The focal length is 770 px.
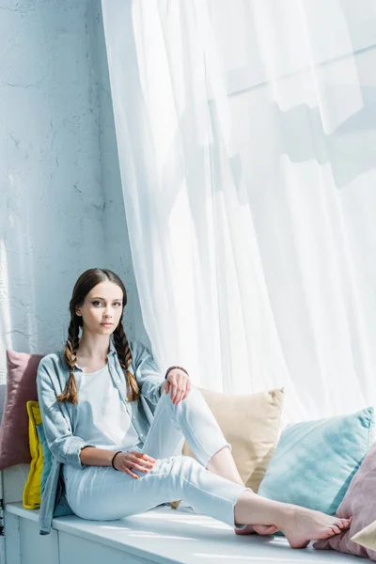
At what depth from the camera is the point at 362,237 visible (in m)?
2.26

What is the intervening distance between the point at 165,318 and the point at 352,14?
133 cm

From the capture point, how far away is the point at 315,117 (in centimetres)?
236

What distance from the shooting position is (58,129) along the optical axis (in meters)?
3.44

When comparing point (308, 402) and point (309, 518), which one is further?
point (308, 402)

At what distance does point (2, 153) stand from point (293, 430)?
1758 mm

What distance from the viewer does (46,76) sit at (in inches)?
135

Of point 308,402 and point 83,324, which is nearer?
point 308,402

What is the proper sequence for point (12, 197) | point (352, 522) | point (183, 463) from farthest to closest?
point (12, 197) → point (183, 463) → point (352, 522)

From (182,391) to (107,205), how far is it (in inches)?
51.1

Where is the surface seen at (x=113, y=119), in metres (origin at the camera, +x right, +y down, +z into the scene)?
(-0.34, -0.73, 3.48)

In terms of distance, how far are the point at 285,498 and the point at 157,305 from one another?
3.60 feet

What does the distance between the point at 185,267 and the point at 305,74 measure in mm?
936

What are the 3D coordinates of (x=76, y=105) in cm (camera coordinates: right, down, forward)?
(-51, -80, 349)

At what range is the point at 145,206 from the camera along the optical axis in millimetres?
3125

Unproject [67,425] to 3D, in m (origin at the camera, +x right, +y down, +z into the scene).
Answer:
(-0.42, 0.49, 2.65)

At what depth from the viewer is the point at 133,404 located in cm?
280

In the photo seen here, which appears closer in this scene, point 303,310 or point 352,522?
point 352,522

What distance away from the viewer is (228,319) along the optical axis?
2.71 m

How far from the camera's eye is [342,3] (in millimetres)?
2266

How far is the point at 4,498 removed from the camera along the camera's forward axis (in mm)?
3023

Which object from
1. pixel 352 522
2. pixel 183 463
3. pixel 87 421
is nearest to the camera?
pixel 352 522

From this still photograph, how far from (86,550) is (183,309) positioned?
99cm
